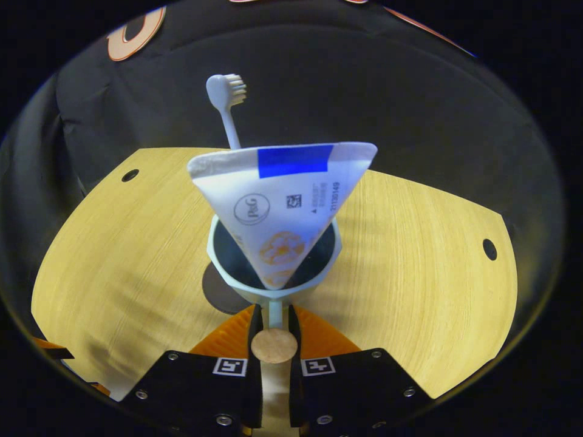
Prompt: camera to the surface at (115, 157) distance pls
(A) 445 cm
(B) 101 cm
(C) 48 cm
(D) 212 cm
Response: (C)

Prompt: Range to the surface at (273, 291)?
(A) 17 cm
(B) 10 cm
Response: (B)

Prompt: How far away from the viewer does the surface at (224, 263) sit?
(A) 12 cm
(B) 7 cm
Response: (A)

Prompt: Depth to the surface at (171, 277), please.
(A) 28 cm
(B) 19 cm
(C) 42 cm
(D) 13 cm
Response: (B)

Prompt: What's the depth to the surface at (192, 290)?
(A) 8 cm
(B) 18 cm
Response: (B)

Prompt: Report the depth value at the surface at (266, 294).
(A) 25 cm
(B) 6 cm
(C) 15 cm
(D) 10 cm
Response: (D)

